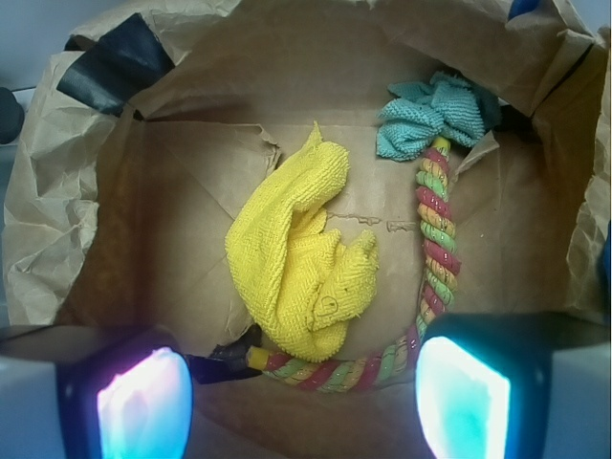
Q1. I'd like to know how much farther the point at (229, 303) is than the point at (33, 133) from where the camera is.
[A] 4 inches
[B] 2 inches
[C] 3 inches
[D] 1 inch
A1. A

Q2. Estimate the camera's range to the point at (448, 219).
[A] 10 inches
[B] 7 inches
A2. B

Q3. Which one's nearer, the point at (330, 160) or the point at (134, 139)?
[A] the point at (330, 160)
[B] the point at (134, 139)
A3. A

Q4. how far away is the point at (184, 134) from the camera in this shot
[A] 14 inches
[B] 3 inches
[C] 8 inches
[D] 5 inches
A4. C

Q5. Under 20 inches from the camera, the point at (142, 108)?
[A] Yes
[B] No
A5. A

